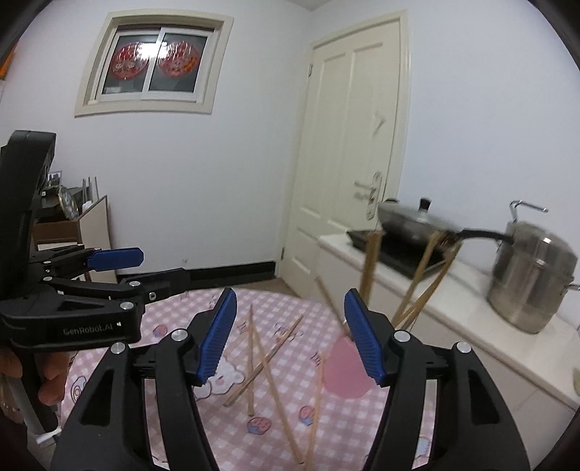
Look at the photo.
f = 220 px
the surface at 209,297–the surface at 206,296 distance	0.8 cm
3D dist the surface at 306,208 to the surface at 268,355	133.3 cm
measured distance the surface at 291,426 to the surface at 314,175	145.3 cm
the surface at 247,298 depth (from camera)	46.3 cm
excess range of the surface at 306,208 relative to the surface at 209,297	114.8 cm
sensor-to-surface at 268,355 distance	32.3 cm
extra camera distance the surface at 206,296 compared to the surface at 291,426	23.8 cm
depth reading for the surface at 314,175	149.1 cm
